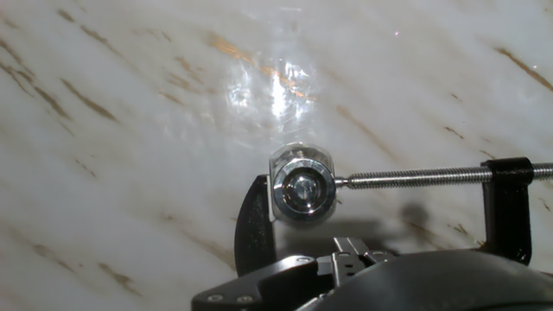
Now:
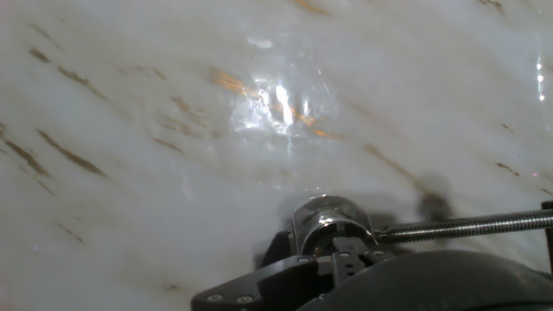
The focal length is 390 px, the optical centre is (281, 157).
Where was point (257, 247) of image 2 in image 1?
[241, 187]
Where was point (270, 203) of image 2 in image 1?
[254, 151]
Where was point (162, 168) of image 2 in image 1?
[165, 117]
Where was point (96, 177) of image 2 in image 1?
[109, 121]
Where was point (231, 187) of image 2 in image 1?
[222, 135]
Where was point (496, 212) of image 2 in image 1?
[442, 168]
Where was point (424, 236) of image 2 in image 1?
[379, 183]
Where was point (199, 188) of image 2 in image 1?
[195, 135]
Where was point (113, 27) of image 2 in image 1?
out of view
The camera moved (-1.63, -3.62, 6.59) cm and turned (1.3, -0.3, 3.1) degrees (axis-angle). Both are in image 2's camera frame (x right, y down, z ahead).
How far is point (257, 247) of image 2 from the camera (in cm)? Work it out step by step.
In image 1: (241, 187)
Lens distortion: small
Corrected for the turn = (241, 187) rotated by (-1.3, 0.3, -3.1) degrees = (245, 198)
Shift in y = 198 - 247 = -49 px
Pixels from centre = 198 - 157 = 41 px
Depth = (focal length × move down - pixels from centre × move ahead) / shift = (390 × (-3.62) - 41 × 6.59) / (-49) = (-1411.8 - 270.19) / (-49) = -1681.99 / (-49) = 34.3 cm
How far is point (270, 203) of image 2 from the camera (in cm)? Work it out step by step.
In image 1: (254, 151)
Lens distortion: small
Corrected for the turn = (254, 151) rotated by (-1.3, 0.3, -3.1) degrees = (256, 161)
Shift in y = 161 - 203 = -42 px
Pixels from centre = 161 - 157 = 4 px
Depth = (focal length × move down - pixels from centre × move ahead) / shift = (390 × (-3.62) - 4 × 6.59) / (-42) = (-1411.8 - 26.36) / (-42) = -1438.16 / (-42) = 34.2 cm
